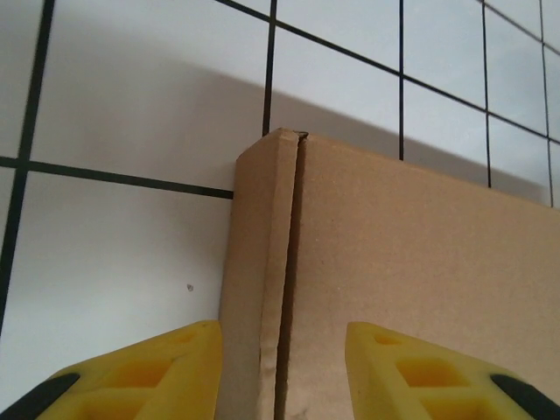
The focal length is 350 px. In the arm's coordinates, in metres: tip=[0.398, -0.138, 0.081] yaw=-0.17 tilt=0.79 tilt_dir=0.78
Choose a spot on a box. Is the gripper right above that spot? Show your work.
Box: pixel (394, 263)
Spot straight below the gripper: (202, 309)
Gap right in the picture ≈ 0.064 m
Gap up in the picture ≈ 0.020 m
Picture right, in the arm's axes = (cos(yaw), sin(yaw)) = (cos(-0.17), sin(-0.17)) = (0.986, -0.169)
Picture up, in the arm's axes = (-sin(yaw), cos(yaw)) = (0.169, 0.986)
Move = gap right × picture right + gap up × picture up = 0.064 × (0.986, -0.169) + 0.020 × (0.169, 0.986) = (0.066, 0.009) m
Target = tip + move = (0.398, -0.138) + (0.066, 0.009) = (0.464, -0.129) m
Length of the move = √(0.066² + 0.009²) = 0.067 m
Lined up (within 0.02 m)? 0.067 ≥ 0.02, so no
